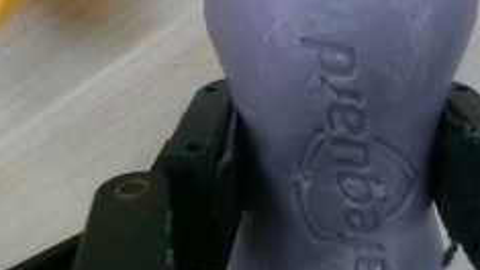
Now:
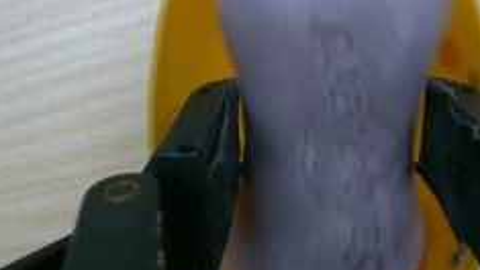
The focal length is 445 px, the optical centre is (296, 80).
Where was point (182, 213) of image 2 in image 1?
on the gripper
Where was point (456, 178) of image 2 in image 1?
on the gripper
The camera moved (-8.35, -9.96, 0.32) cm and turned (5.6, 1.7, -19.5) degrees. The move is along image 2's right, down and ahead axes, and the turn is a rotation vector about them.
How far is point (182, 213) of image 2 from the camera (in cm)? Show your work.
Same point in image 1: it moves with the camera, so can't triangulate
Estimated depth ≈ 7.2 cm
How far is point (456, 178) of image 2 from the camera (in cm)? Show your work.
Same point in image 1: it moves with the camera, so can't triangulate
Estimated depth ≈ 8.4 cm
